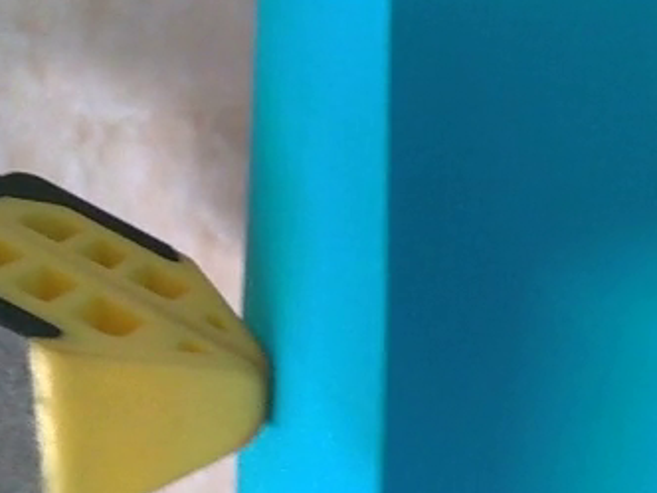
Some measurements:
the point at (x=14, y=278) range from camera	13.3 centimeters
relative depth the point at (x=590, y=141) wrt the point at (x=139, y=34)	-14.3 centimeters
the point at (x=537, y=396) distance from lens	15.0 centimeters
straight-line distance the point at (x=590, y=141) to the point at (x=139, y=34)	19.0 centimeters
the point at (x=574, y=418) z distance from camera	14.3 centimeters
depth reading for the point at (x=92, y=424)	12.4 centimeters
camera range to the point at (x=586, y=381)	14.0 centimeters
